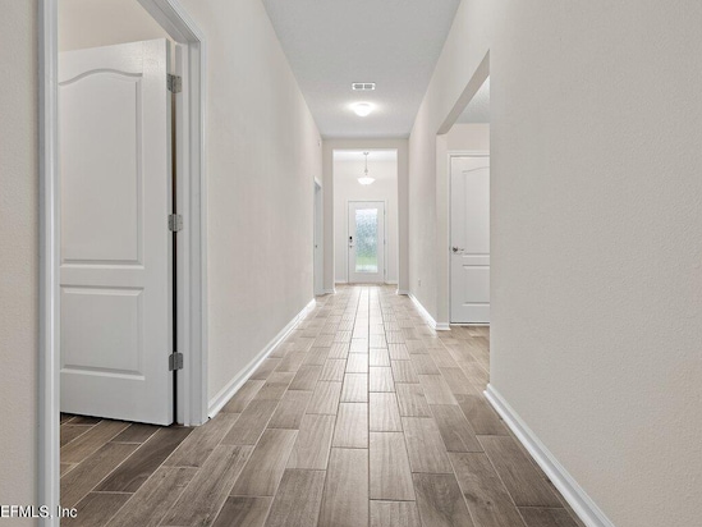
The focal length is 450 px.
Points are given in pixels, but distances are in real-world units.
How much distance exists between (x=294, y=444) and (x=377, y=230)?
9.39 m

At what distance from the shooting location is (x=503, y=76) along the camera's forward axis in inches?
96.9

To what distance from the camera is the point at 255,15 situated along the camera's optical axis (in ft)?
11.1

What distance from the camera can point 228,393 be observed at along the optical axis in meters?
2.70

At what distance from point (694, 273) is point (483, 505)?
1066 mm

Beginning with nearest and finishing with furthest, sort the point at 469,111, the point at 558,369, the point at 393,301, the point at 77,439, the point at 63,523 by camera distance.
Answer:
the point at 63,523 → the point at 558,369 → the point at 77,439 → the point at 469,111 → the point at 393,301

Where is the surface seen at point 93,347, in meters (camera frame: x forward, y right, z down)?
(2.38, -1.37, 0.45)

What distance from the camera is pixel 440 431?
2272mm

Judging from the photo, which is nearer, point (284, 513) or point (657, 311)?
point (657, 311)

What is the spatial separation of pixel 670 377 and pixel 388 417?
1.55 metres

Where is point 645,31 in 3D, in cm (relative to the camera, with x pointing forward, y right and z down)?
(122, 80, -63)

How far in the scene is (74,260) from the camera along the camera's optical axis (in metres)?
2.39

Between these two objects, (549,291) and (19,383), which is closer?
(19,383)

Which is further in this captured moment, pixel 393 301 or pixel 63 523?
pixel 393 301

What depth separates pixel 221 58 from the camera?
264cm

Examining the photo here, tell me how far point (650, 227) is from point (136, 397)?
93.5 inches

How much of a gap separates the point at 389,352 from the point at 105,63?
294 cm

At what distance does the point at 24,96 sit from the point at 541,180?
1.85 m

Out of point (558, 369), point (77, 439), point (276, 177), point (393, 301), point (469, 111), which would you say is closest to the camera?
point (558, 369)

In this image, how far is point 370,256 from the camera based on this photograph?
11.4m

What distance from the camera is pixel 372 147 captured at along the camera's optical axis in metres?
8.24

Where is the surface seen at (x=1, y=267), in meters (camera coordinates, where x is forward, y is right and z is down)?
(1.08, -0.85, 0.01)

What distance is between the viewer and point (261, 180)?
11.8ft
